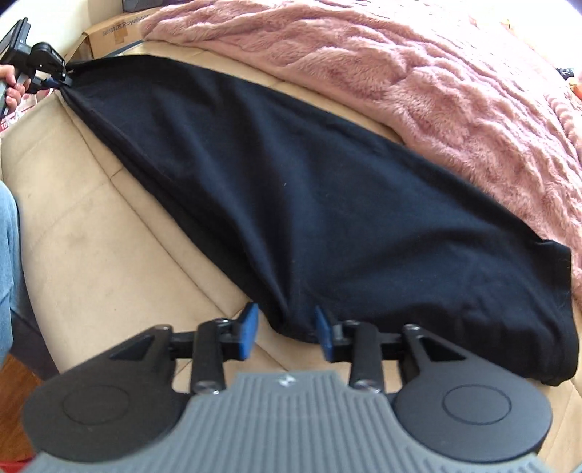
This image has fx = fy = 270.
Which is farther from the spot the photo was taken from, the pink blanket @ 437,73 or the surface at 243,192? The pink blanket @ 437,73 is further.
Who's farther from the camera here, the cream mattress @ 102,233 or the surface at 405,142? The surface at 405,142 lies farther out.
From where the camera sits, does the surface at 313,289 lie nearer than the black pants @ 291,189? Yes.
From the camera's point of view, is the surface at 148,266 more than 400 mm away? No.
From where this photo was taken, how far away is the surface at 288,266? 192 mm or so.
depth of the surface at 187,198 Somewhere near 212 mm.
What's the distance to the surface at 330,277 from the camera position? Its depth is about 194 mm.
